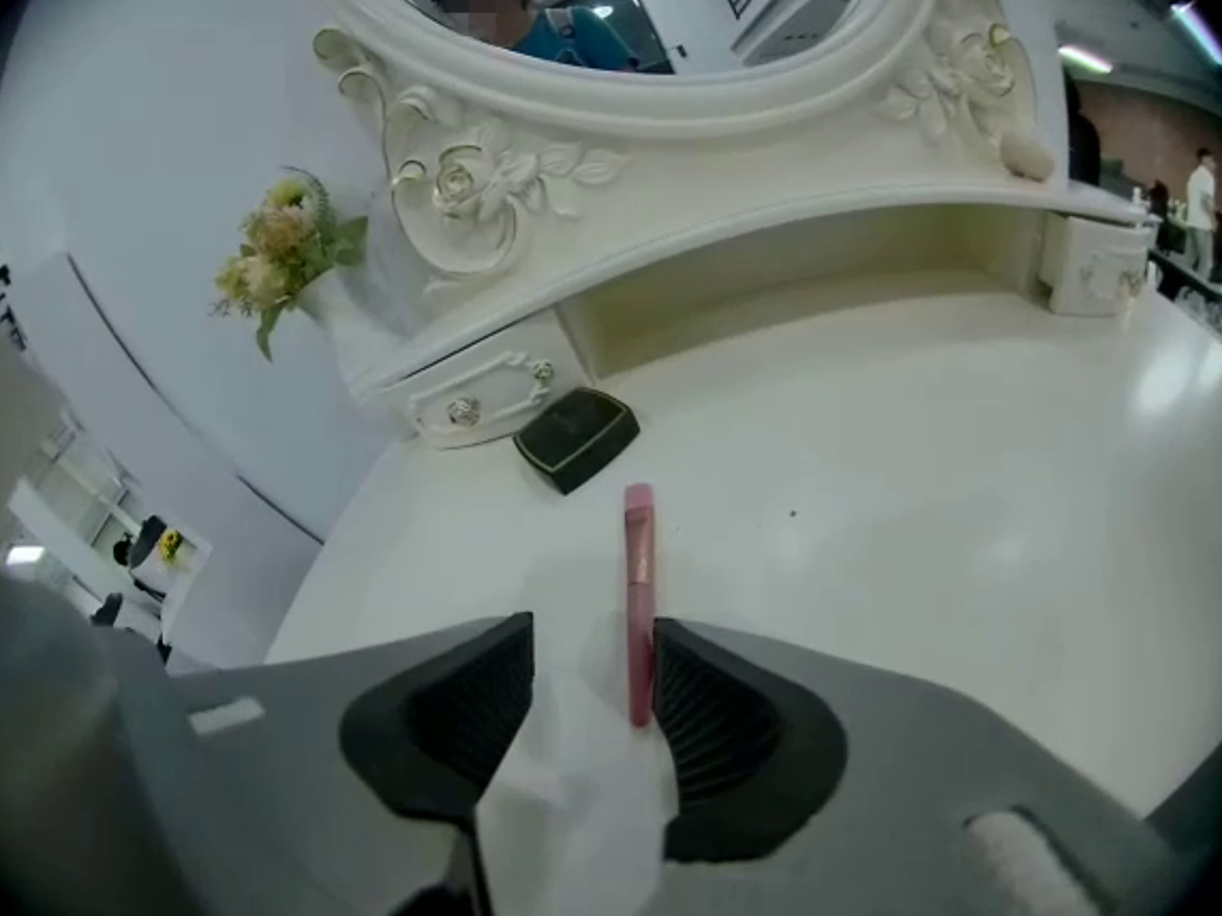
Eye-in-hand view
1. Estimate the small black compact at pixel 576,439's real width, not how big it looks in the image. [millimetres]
65
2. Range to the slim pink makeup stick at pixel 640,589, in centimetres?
12.2
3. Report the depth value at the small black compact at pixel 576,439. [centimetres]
18.7
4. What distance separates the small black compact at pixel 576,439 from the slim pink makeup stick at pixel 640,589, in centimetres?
9.5
